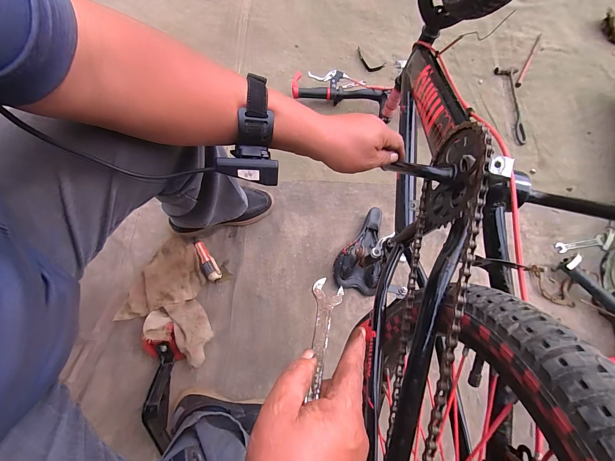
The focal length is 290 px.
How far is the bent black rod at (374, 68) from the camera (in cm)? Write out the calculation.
Edges: (356, 49), (385, 66)
Actual span parallel to the image plane ≈ 11.0 cm
Apparent span = sqrt((385 - 356)^2 + (66 - 49)^2) = 34 px
Distance from the camera = focal length * actual span / apparent span = 290 * 11.0 / 34 = 93.8 cm
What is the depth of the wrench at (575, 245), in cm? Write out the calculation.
Edges: (554, 249), (602, 241)
Actual span parallel to the image plane ≈ 13.5 cm
Apparent span = sqrt((602 - 554)^2 + (249 - 241)^2) = 49 px
Distance from the camera = focal length * actual span / apparent span = 290 * 13.5 / 49 = 79.9 cm
